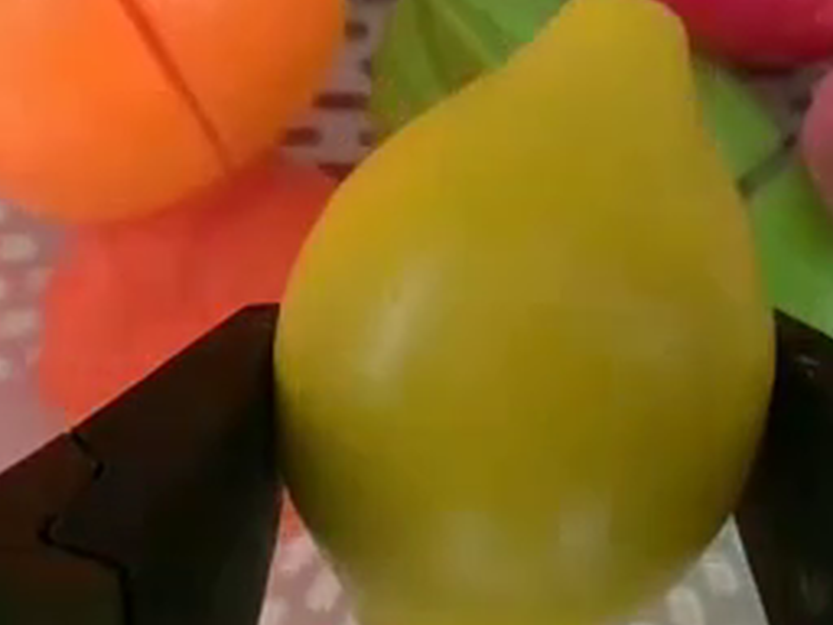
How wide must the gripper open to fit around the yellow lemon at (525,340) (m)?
~0.041 metres
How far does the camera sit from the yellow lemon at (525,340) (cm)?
~7.5 centimetres
